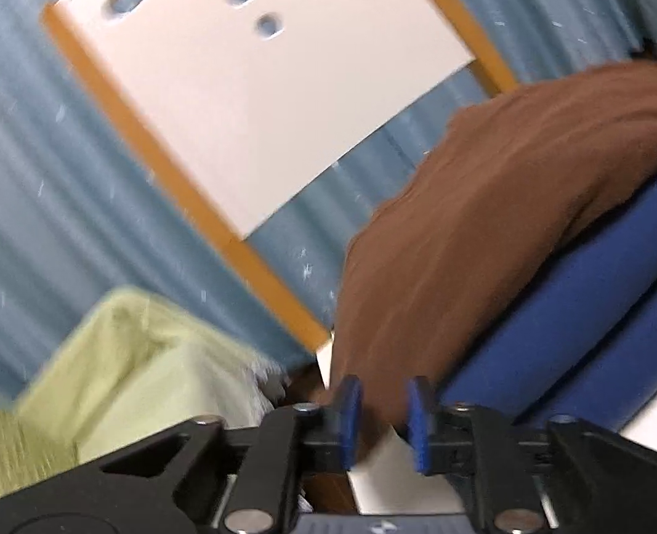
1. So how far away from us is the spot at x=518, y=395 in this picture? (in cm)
approx. 17.5 cm
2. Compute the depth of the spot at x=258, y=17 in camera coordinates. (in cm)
approx. 45.0 cm
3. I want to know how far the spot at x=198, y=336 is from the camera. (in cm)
approx. 88.1 cm
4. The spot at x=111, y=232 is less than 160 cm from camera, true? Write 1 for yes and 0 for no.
1
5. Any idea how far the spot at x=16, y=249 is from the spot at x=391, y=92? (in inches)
approx. 38.1 in
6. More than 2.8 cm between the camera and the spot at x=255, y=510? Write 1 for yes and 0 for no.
1
